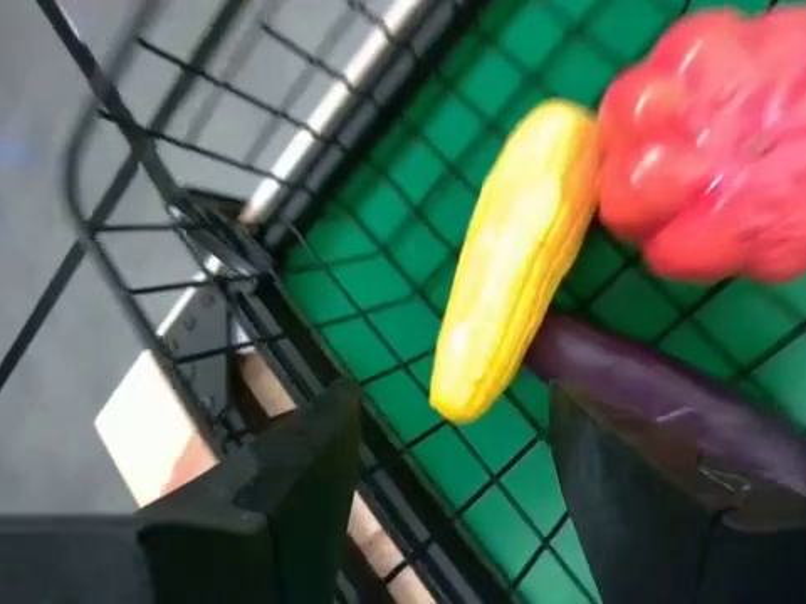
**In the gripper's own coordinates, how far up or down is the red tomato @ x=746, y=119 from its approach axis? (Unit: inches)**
2.1 in up.

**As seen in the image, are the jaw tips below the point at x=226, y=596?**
No.

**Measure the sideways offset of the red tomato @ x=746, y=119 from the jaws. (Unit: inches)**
3.2 in to the right.

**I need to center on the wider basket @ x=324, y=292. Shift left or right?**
Left.

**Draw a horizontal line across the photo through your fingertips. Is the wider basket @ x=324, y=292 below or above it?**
Above.

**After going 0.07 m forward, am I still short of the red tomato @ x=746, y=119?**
No.

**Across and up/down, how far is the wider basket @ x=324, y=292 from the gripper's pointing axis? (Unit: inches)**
2.1 in to the left; 1.4 in down.

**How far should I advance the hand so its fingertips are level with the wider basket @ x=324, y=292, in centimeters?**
17.4 cm.

